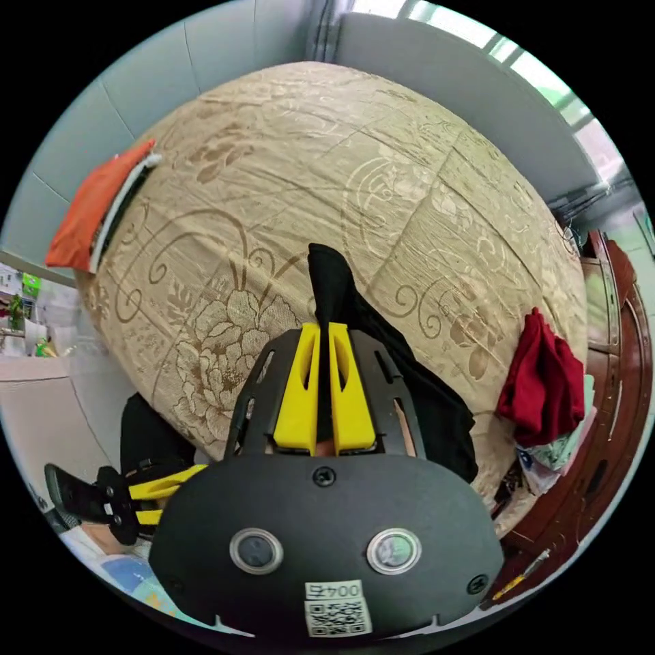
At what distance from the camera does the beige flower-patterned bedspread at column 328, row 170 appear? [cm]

43.4 centimetres.

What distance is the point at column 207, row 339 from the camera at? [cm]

37.9 centimetres.

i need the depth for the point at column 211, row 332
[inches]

15.0 inches.

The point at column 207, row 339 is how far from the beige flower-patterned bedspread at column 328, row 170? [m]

0.558 metres.

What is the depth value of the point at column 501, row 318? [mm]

488 millimetres.

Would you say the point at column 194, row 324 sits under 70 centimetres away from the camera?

Yes.

